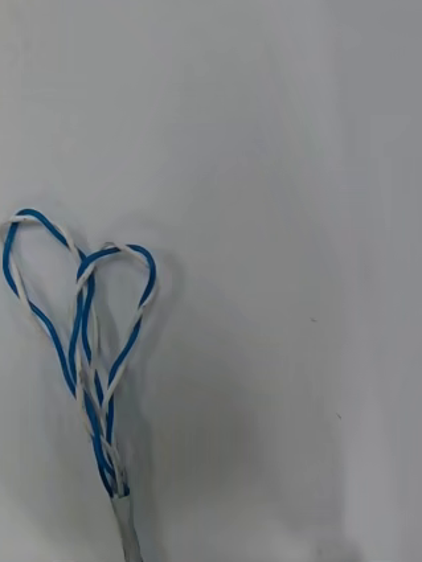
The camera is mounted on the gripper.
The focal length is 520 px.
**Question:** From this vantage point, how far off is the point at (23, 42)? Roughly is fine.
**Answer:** Looks like 98 mm.

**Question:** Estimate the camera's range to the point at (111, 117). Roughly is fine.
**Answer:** Maybe 99 mm.

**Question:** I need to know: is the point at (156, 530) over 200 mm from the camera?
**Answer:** no

